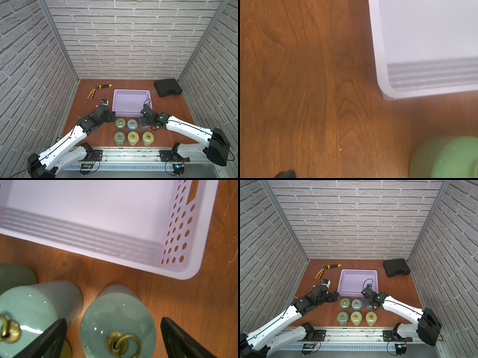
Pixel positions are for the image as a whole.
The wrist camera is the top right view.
The depth of the spot at [253, 55] is 29 centimetres.
Measured in 3D, the distance from the spot at [470, 105] to the spot at [313, 54] is 22 centimetres.
The distance from the camera to the spot at [366, 50] is 29 centimetres.
Measured from the camera, the spot at [344, 159] is 27 centimetres away.
The segment joining the spot at [261, 102] and the spot at [253, 55] has a length of 6 centimetres.
The vector from the spot at [368, 141] to the spot at [366, 50] has a length of 11 centimetres.
The scene depth at the spot at [261, 102] is 28 centimetres.
From the lens, the spot at [368, 141] is about 27 centimetres away.
